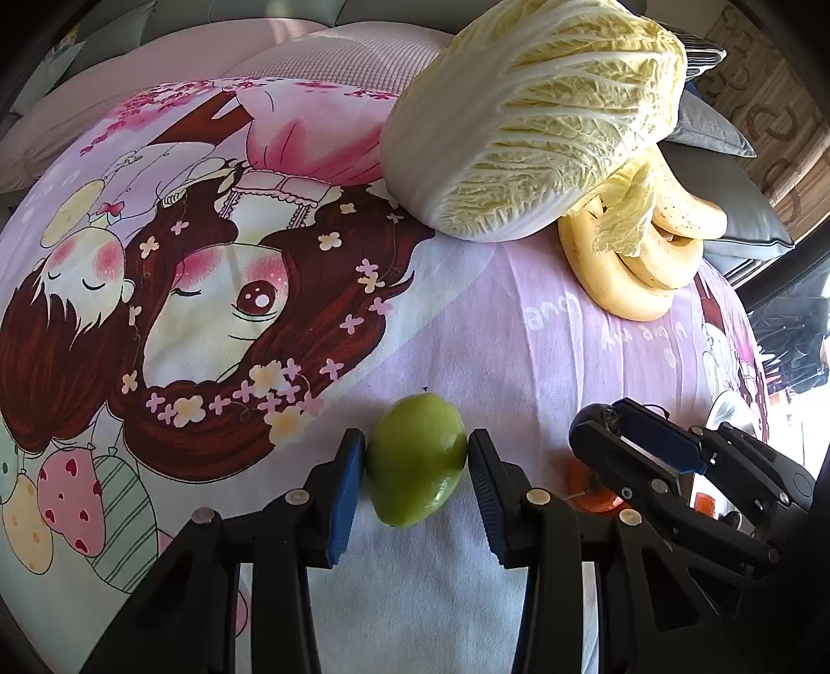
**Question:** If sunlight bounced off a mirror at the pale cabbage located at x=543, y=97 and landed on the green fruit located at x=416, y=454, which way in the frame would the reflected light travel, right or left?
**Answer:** Left.

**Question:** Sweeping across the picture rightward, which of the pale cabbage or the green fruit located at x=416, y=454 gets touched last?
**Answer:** The pale cabbage.

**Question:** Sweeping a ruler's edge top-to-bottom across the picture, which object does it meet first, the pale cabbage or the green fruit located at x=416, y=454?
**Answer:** The pale cabbage.

